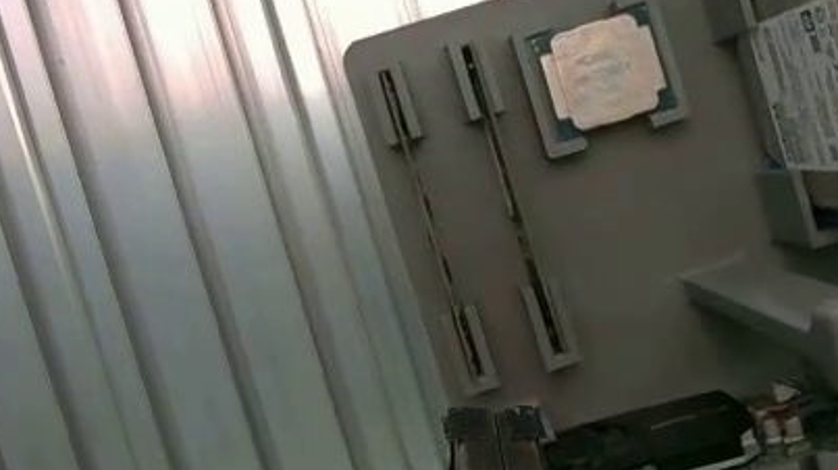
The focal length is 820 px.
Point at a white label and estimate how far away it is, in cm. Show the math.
Location: (799, 46)
Opposite edges: (790, 11), (835, 171)
Apparent span = sqrt((835 - 790)**2 + (171 - 11)**2) = 166 px
True span ~ 6.2 cm
Depth = focal length * true span / apparent span = 820 * 6.2 / 166 = 30.6 cm
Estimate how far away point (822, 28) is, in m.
0.283
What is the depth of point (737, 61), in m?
0.365
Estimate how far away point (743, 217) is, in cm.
36.7
